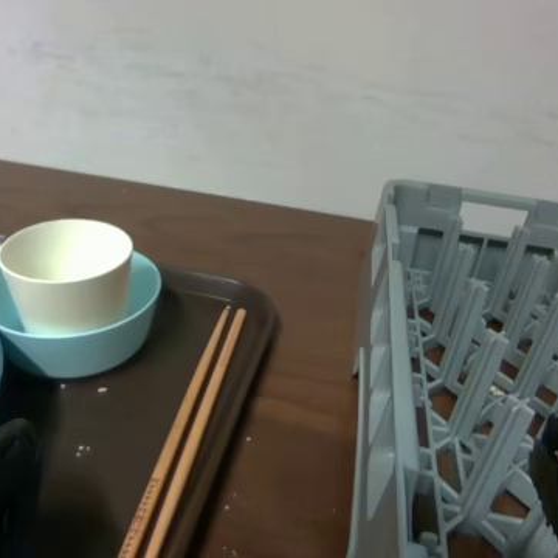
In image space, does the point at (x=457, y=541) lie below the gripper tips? yes
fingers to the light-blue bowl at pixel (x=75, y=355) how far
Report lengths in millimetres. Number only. 242
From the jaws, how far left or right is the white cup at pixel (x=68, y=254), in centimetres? left by 13.9
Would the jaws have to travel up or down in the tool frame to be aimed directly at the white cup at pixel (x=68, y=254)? down
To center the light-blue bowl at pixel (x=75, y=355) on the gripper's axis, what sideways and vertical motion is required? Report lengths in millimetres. left by 125; down by 98
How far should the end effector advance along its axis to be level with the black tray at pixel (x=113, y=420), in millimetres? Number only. 169
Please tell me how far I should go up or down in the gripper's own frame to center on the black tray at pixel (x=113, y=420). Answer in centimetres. down by 13.5
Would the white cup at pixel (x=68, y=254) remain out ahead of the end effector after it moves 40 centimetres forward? no
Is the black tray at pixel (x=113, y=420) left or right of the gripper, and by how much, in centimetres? left by 10.2
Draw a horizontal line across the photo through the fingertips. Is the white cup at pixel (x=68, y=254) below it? no
